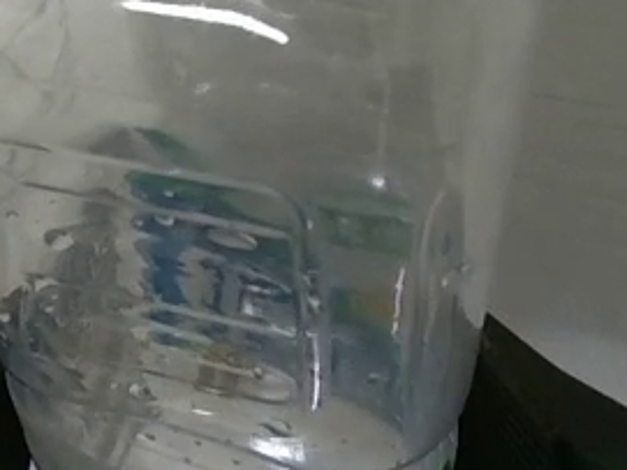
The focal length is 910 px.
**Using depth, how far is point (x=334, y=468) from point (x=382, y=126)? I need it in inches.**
Around 1.8in.

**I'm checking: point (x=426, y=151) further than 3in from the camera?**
Yep.

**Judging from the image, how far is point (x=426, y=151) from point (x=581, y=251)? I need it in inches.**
Around 1.4in.

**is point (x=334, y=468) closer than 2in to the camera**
Nope.

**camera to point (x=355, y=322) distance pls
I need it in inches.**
Around 4.0in.

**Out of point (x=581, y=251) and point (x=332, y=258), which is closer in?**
Point (x=332, y=258).

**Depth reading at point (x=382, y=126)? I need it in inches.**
Around 4.7in.

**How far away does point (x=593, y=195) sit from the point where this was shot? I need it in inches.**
Around 5.5in.

